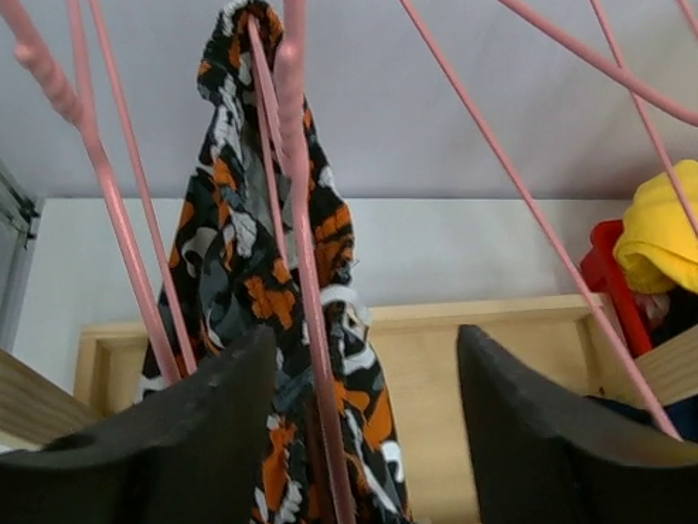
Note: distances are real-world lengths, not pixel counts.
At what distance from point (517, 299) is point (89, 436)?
58.5cm

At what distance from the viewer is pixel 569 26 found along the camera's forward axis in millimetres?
492

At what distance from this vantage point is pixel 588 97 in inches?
22.69

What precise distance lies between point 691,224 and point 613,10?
0.733 ft

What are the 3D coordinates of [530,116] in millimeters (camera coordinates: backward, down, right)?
(-599, -159, 199)

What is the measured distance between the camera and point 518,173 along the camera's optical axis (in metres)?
0.695

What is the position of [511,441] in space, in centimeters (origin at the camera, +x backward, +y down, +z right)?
(-9.3, 3.1, 2.8)

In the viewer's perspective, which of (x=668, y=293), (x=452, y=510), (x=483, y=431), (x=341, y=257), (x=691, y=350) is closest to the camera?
(x=483, y=431)

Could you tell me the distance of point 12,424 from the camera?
0.339 meters

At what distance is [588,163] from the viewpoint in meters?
0.681

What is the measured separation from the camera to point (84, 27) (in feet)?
1.535

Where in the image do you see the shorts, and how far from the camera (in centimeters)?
(241, 225), 26.0 centimeters

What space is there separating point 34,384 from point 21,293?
29.1 centimetres

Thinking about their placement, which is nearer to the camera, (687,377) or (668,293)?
(687,377)

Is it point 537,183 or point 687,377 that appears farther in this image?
point 537,183

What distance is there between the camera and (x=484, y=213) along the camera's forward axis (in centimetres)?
71.7

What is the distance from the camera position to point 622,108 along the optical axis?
1.952ft

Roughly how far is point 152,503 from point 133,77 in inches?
20.70

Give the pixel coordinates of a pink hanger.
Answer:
(300, 213)
